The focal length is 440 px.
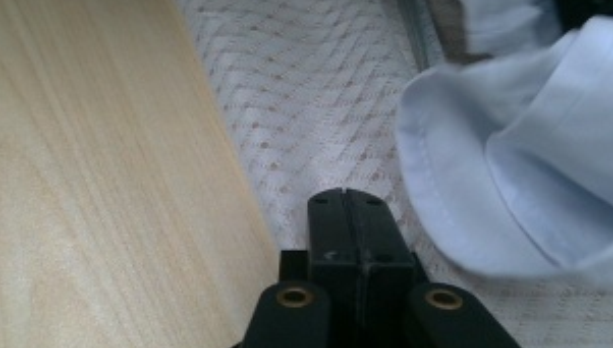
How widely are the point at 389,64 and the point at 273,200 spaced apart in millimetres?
52

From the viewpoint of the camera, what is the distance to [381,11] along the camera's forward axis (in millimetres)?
138

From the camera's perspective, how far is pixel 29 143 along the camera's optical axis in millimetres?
127

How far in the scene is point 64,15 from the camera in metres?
0.150

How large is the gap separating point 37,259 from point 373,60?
0.343ft

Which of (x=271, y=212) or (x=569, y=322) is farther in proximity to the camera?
(x=271, y=212)

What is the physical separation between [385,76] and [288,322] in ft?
0.266

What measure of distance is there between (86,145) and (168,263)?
45mm

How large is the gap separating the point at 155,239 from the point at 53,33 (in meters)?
0.084

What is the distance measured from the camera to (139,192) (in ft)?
0.394

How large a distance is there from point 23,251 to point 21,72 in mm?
61

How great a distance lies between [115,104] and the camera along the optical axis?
5.26 inches

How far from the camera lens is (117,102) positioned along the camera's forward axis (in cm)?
13.4

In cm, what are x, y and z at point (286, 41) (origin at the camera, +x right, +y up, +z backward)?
(-0.6, 3.9, -13.1)

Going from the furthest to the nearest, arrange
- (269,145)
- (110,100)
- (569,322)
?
(110,100) → (269,145) → (569,322)

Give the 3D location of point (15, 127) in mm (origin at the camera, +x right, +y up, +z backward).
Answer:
(-86, 14, -129)

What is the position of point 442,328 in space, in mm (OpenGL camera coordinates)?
(19, -22, -61)

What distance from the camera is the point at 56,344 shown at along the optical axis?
0.102 m

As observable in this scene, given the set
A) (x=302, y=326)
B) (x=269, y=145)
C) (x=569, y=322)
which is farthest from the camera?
(x=269, y=145)

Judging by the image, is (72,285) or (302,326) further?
(72,285)

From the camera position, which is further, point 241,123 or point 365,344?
point 241,123

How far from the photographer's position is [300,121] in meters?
0.116

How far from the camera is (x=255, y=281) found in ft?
0.358
